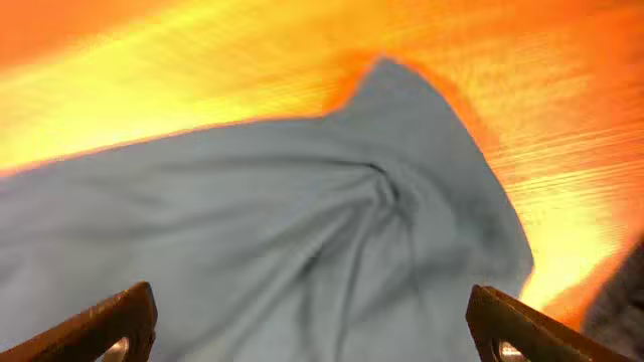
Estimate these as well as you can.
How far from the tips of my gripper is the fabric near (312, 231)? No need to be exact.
around 21 cm
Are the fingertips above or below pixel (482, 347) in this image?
above
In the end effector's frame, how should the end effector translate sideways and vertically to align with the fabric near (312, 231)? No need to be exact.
left by 1 cm and down by 10 cm
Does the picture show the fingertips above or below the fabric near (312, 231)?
below
